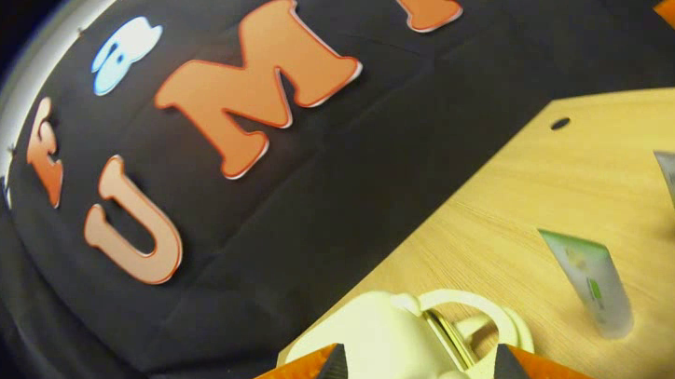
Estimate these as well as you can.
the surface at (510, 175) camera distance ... 52.7 cm
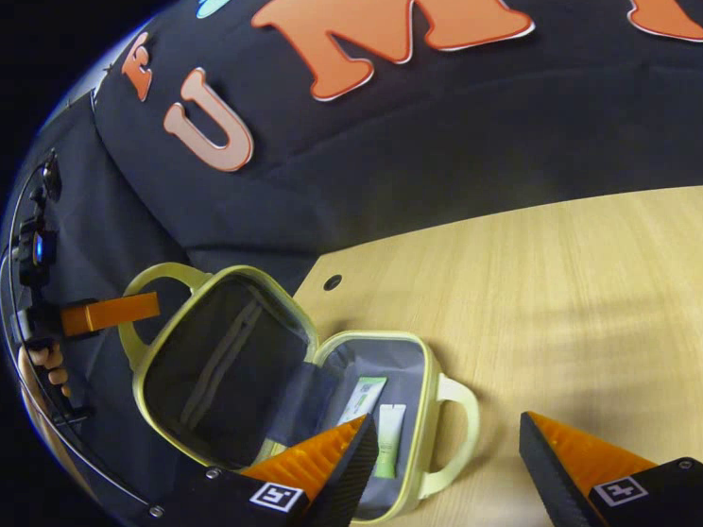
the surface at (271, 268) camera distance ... 92.6 cm
